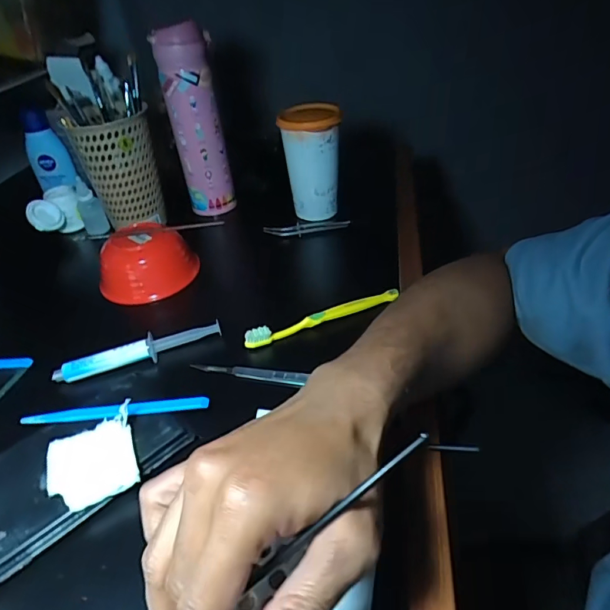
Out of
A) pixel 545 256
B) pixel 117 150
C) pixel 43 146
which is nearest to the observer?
pixel 545 256

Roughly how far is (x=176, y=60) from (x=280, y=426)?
47.3 centimetres

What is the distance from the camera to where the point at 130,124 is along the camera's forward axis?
1.749 ft

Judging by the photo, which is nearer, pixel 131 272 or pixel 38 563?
pixel 38 563

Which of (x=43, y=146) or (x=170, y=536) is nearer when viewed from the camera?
(x=170, y=536)

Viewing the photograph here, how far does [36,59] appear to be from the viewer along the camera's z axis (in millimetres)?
627

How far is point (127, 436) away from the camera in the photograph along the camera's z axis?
12.96 inches

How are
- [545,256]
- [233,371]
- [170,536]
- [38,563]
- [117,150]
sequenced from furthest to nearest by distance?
[117,150] > [233,371] > [545,256] > [38,563] > [170,536]

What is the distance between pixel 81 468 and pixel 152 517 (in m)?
0.11

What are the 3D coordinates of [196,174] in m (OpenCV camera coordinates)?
(-0.141, -0.170, 0.602)

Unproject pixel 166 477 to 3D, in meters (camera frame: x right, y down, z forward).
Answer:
(-0.073, 0.090, 0.242)

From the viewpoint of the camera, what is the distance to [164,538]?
21.4cm

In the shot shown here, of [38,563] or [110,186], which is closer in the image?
[38,563]

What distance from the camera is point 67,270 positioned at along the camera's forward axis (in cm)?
63.4

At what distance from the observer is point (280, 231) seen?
0.56 metres

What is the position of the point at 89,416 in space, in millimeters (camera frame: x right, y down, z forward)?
(-164, 85, 351)

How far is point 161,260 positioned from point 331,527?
36.9 centimetres

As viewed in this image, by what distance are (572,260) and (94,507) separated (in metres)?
0.36

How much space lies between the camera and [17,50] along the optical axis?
2.034 ft

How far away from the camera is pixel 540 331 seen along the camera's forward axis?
1.158 ft

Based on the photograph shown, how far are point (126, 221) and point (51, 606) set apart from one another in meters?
0.44

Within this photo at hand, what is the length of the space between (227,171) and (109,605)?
0.50 meters

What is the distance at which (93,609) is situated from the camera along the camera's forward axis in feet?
0.86
